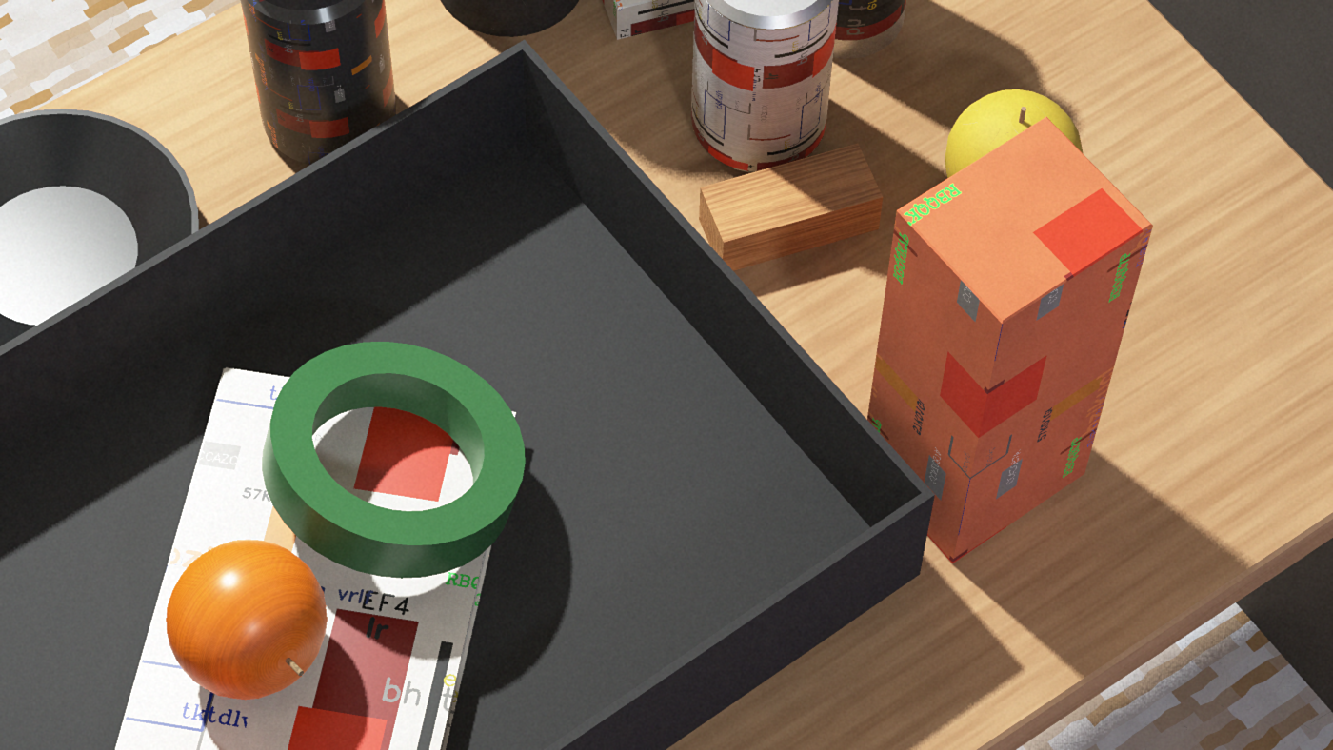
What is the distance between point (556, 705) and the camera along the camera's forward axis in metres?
1.303

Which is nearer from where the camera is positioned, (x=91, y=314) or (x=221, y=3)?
(x=91, y=314)

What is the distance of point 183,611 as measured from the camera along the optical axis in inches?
48.88

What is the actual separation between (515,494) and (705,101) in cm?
23.3

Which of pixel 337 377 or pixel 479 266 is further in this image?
pixel 479 266

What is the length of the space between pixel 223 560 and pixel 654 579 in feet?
0.658

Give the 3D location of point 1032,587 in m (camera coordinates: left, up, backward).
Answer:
(-0.163, -0.095, -1.339)

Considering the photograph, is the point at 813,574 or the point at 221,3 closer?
the point at 813,574

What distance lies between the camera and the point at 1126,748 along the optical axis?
2.080m

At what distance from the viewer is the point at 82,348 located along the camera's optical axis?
1.344 m

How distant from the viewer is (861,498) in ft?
4.397

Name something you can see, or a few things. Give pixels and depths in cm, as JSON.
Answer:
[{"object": "box", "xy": [1004, 330], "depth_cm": 117.4}]

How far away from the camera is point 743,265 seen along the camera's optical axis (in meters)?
1.421

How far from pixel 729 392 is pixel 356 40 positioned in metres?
0.235

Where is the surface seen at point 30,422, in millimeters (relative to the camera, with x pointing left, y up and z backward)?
(288, -21, -1361)

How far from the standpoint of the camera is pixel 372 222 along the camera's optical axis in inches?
56.00

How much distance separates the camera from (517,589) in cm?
133.2

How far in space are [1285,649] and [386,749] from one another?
1003mm
